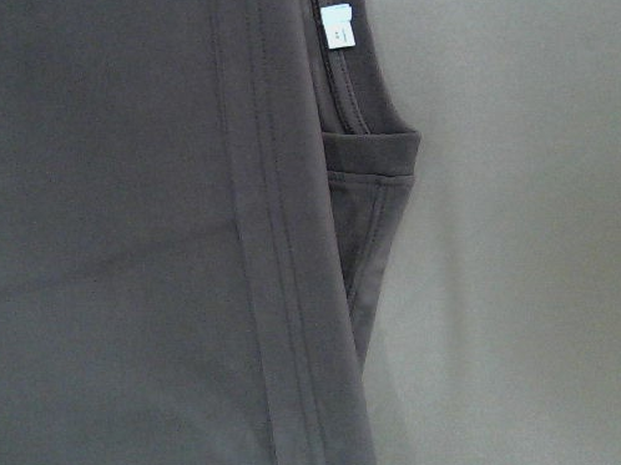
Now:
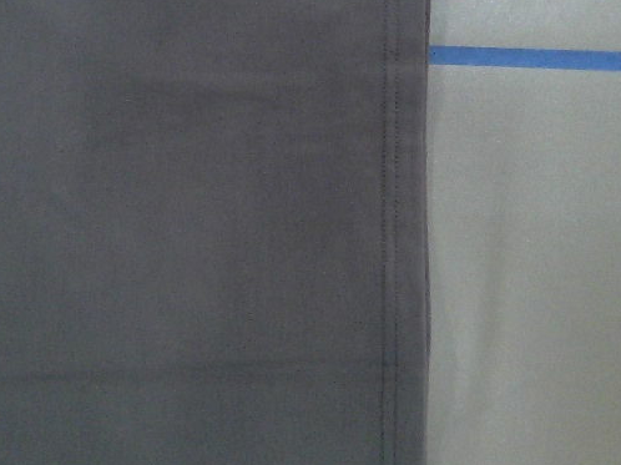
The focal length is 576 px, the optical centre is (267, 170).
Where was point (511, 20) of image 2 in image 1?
out of view
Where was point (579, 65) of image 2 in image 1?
out of view
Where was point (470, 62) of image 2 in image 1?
out of view
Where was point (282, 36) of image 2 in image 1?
out of view
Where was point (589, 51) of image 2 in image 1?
out of view
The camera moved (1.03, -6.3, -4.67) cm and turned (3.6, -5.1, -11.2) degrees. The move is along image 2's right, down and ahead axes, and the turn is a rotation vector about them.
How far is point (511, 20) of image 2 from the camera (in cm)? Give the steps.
Same point in image 1: out of view, so can't triangulate
Depth ≈ 29.9 cm
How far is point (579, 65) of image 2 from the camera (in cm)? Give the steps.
Same point in image 1: out of view, so can't triangulate
Depth ≈ 29.2 cm
